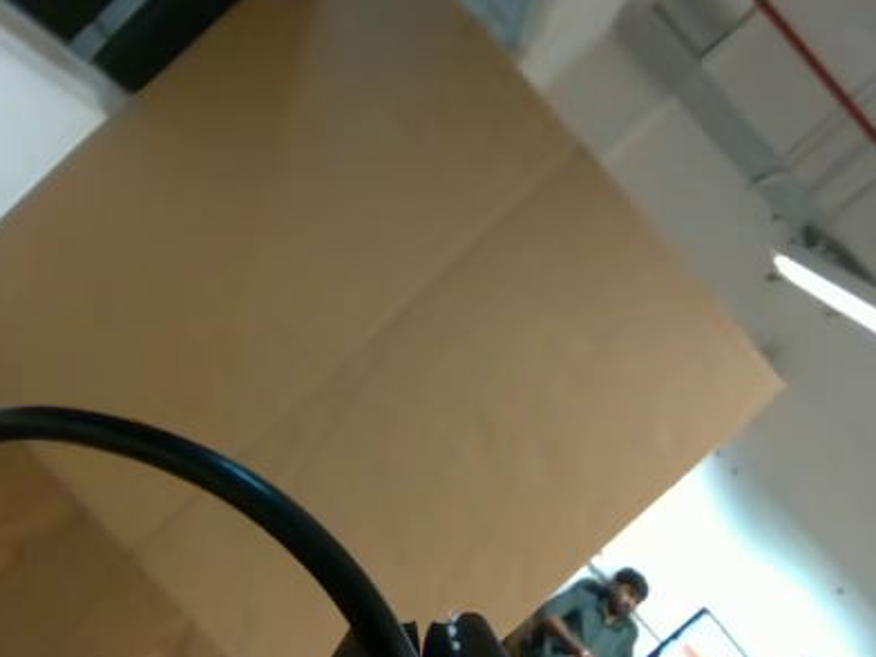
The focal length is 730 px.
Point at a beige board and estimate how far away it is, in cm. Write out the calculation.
Location: (329, 271)
Opposite edges: (135, 104), (560, 581)
Span in pixels = √((560 - 135)² + (581 - 104)²) = 639 px
True span ≈ 80.8 cm
Depth = focal length × true span / span in pixels = 730 × 80.8 / 639 = 92.3 cm
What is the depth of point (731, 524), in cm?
366.1
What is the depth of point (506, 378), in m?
0.928
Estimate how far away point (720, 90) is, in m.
3.185
